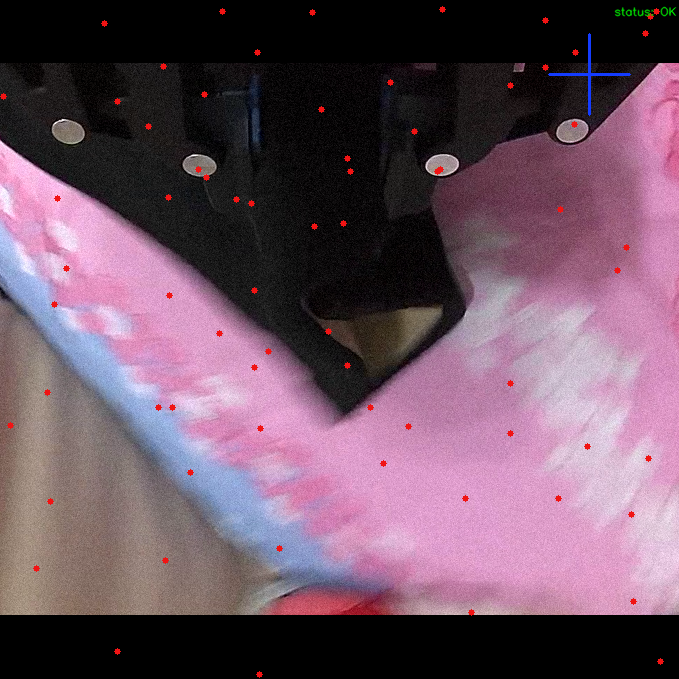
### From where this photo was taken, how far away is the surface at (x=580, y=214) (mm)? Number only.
150

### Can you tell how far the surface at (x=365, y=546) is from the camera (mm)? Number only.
399

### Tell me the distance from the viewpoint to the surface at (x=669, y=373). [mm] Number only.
164

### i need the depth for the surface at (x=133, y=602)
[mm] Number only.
355

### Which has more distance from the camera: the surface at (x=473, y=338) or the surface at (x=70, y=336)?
surface at (x=70, y=336)

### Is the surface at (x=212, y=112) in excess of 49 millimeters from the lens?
Yes.

